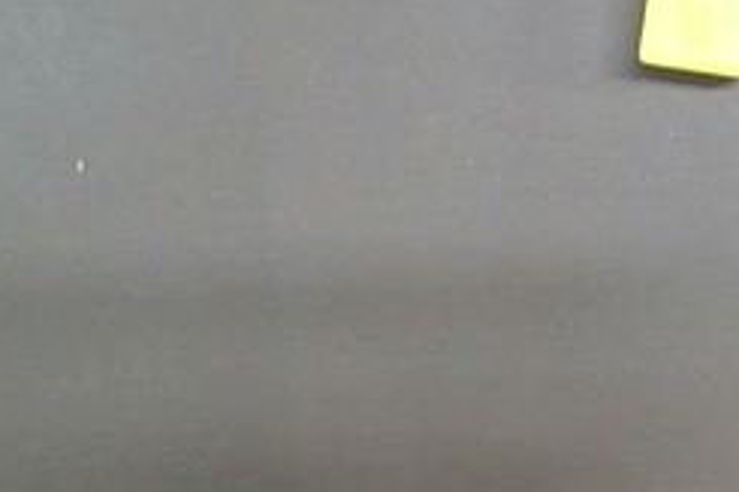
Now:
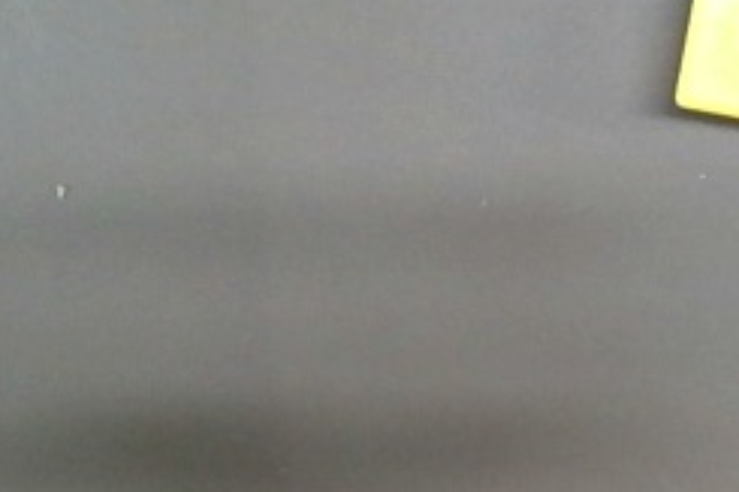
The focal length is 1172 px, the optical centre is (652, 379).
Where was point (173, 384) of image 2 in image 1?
[185, 344]
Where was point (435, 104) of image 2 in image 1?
[422, 73]
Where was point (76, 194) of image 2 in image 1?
[94, 168]
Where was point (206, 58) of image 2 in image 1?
[211, 38]
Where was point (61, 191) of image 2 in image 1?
[80, 166]
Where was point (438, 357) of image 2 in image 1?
[430, 311]
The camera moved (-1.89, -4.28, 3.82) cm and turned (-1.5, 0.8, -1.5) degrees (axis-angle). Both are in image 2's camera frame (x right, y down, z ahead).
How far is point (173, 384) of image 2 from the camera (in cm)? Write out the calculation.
Same point in image 1: (185, 344)
Lens distortion: small
With the camera's turn undone = (185, 344) rotated by (1.5, -0.8, 1.5) degrees = (167, 300)
Parallax in y = 300 - 384 = -84 px
Pixels from centre = 300 - 379 = -79 px
Depth = (focal length * move down - pixels from centre * move ahead) / parallax = (1172 * (-4.28) - (-79) * 3.82) / (-84) = (-5016.16 - (-301.78)) / (-84) = -4714.38 / (-84) = 56.1 cm
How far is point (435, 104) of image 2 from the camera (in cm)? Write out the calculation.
Same point in image 1: (422, 73)
Lens distortion: small
With the camera's turn undone = (422, 73) rotated by (1.5, -0.8, 1.5) degrees = (412, 33)
Parallax in y = 33 - 104 = -71 px
Pixels from centre = 33 - 379 = -346 px
Depth = (focal length * move down - pixels from centre * move ahead) / parallax = (1172 * (-4.28) - (-346) * 3.82) / (-71) = (-5016.16 - (-1321.72)) / (-71) = -3694.44 / (-71) = 52.0 cm
